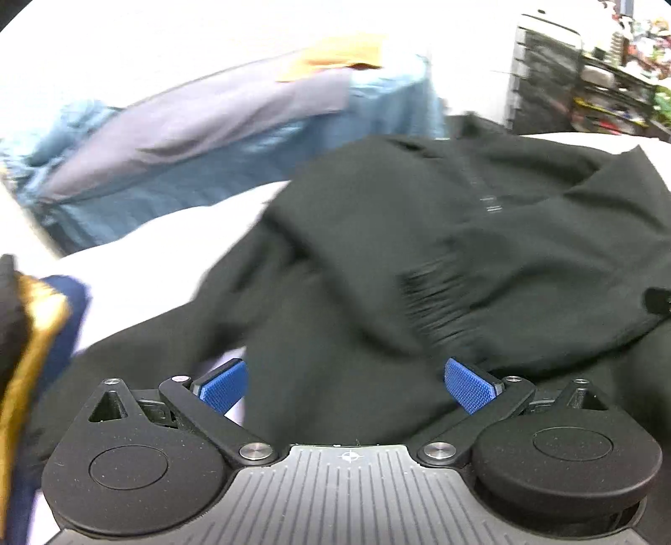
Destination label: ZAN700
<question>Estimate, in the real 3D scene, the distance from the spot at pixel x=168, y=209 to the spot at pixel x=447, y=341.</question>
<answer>38.2 inches</answer>
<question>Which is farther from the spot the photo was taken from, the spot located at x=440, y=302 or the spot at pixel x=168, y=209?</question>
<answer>The spot at pixel x=168, y=209</answer>
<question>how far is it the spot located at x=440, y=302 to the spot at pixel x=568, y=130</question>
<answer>32.7 inches</answer>
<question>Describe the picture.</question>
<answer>A gripper with blue pads faces a black garment spread on a white surface, with blue, grey and yellow-orange fabrics piled nearby and a dark rack in the background.</answer>
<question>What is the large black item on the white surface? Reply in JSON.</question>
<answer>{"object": "black garment"}</answer>
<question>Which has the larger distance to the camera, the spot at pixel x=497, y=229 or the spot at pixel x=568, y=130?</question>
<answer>The spot at pixel x=568, y=130</answer>
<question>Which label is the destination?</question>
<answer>ZAN700</answer>
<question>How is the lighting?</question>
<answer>The scene is brightly lit, with the white areas in the background washed out.</answer>
